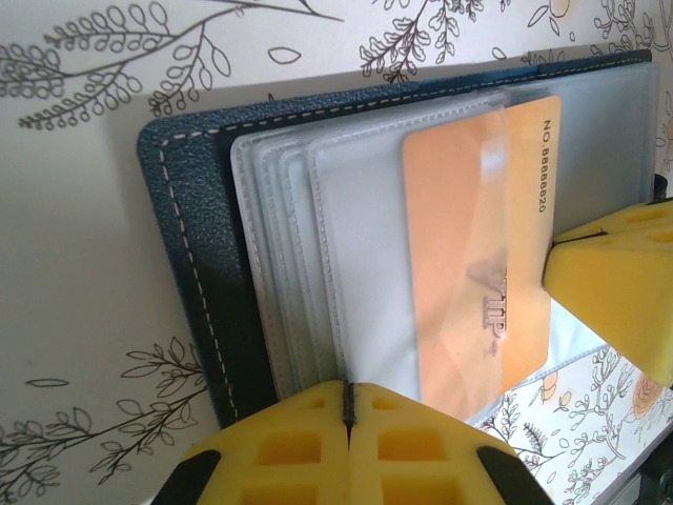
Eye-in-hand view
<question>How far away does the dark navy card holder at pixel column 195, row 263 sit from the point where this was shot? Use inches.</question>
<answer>2.9 inches</answer>
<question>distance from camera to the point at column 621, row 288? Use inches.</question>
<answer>4.0 inches</answer>
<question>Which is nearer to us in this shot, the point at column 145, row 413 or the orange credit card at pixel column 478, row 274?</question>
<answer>the point at column 145, row 413</answer>
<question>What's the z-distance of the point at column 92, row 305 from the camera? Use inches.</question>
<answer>2.8 inches</answer>
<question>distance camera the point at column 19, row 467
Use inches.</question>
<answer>2.8 inches</answer>
